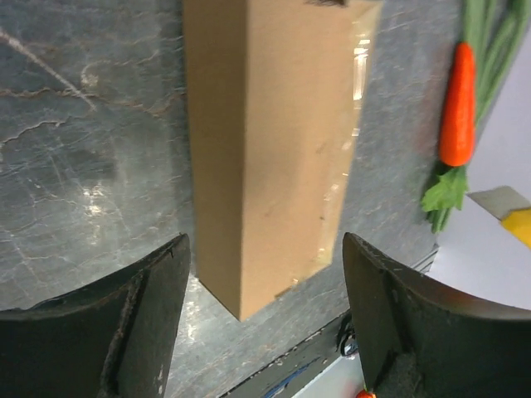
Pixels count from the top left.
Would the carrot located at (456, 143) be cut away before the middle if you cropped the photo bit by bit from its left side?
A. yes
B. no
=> B
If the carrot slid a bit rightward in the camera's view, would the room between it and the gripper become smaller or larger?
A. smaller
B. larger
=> B
